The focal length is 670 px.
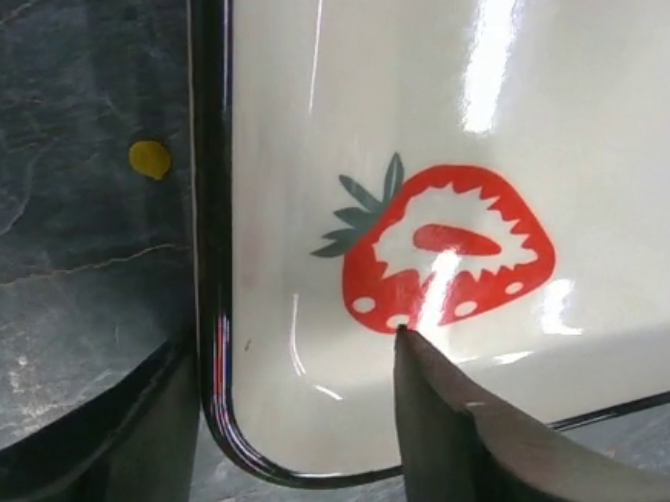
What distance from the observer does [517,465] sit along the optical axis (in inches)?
3.03

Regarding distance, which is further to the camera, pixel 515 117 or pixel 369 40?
pixel 515 117

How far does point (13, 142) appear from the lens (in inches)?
4.35

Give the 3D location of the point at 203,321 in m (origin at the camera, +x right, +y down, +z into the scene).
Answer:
(-0.027, 0.014, 0.133)

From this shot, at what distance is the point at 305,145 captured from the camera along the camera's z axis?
126mm

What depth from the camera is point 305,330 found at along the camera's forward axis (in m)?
0.151

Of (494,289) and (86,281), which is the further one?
(494,289)

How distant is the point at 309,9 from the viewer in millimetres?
112

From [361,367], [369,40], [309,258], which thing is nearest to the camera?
[369,40]

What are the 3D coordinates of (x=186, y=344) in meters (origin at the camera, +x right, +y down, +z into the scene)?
(-0.031, 0.019, 0.136)

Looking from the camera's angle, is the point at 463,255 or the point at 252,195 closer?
the point at 252,195

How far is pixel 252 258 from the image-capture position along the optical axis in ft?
0.440

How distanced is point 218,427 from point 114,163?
6.2 centimetres

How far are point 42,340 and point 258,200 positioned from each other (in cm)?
5.4

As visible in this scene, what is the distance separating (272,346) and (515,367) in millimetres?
76

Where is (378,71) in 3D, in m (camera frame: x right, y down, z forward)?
(0.008, -0.033, 0.124)

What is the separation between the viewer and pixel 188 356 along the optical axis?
5.20 inches

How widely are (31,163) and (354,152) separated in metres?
0.059

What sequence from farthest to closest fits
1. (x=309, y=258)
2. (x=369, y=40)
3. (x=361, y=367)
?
(x=361, y=367) > (x=309, y=258) > (x=369, y=40)

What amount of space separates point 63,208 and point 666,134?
0.443ft

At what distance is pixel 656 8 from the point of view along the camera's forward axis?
139mm

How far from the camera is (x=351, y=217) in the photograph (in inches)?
5.48

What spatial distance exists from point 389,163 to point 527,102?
0.032 meters
